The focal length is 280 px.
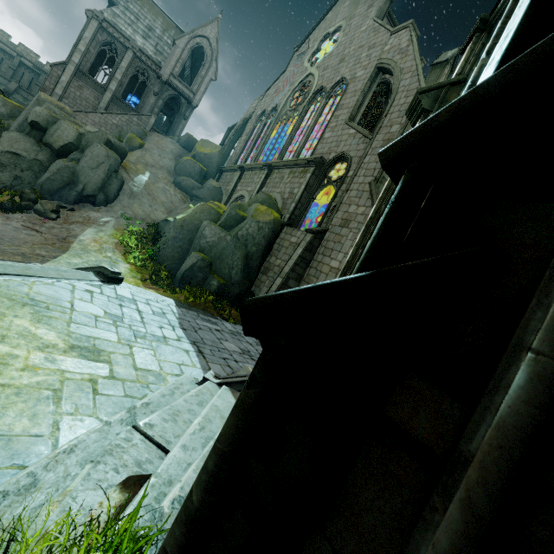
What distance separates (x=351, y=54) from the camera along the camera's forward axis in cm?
2045

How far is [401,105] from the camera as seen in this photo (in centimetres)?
1455

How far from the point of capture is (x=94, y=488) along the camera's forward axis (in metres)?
2.66

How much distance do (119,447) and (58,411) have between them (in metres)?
1.04

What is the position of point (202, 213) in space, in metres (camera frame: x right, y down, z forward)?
(-4.73, -4.07, 17.70)

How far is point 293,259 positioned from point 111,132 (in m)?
25.8

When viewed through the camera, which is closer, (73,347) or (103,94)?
(73,347)

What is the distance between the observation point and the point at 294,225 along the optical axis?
17.3 metres

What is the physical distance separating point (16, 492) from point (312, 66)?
31.0 metres

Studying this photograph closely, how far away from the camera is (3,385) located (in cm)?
348

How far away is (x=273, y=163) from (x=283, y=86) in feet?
38.8

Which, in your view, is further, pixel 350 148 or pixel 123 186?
pixel 123 186

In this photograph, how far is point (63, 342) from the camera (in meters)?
4.95

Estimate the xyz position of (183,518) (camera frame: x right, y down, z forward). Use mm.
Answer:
(-342, 877, 1008)

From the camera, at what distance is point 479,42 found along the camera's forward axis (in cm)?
557

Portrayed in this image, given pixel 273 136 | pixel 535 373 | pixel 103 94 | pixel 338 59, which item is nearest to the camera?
pixel 535 373

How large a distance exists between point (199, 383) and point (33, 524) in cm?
358

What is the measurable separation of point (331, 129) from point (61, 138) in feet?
57.2

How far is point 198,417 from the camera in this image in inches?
163

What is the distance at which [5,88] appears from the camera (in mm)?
34062

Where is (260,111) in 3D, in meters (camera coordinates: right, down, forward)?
(-1.81, -17.80, 29.75)

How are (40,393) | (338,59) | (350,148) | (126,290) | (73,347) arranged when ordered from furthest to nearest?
(338,59), (350,148), (126,290), (73,347), (40,393)

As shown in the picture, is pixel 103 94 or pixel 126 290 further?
pixel 103 94
